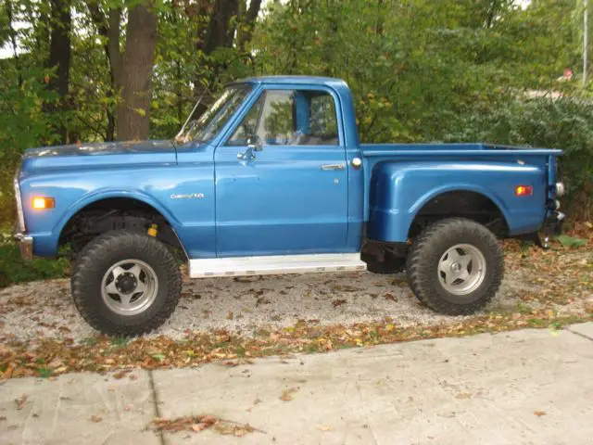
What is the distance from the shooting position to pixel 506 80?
425 inches

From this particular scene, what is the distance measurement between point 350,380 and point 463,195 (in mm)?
2405

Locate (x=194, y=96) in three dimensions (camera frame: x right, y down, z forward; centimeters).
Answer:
(-156, -192, 992)

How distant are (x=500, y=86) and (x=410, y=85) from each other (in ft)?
6.13

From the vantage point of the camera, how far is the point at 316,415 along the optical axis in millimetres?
3928

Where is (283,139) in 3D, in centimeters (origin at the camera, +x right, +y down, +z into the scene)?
(-12, -71, 557)

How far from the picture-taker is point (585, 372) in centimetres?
458

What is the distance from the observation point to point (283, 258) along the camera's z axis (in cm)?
563

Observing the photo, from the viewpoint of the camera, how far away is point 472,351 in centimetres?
494

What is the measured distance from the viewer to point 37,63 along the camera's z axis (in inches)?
464

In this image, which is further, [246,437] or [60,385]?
[60,385]

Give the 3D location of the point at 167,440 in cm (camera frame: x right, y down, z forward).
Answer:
(-72, 122, 362)

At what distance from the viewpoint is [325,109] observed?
571 cm

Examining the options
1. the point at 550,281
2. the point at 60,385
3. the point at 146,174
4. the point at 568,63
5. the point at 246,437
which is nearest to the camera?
the point at 246,437

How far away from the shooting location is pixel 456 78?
395 inches

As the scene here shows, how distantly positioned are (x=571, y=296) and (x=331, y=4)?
18.6ft

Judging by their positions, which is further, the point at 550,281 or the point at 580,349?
the point at 550,281

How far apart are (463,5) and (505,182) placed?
7.57m

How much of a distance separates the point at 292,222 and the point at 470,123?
535 cm

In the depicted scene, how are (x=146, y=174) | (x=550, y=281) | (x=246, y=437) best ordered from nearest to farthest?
(x=246, y=437) < (x=146, y=174) < (x=550, y=281)

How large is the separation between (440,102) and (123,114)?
4.92m

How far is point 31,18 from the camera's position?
10.8 metres

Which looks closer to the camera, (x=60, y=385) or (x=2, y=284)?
(x=60, y=385)
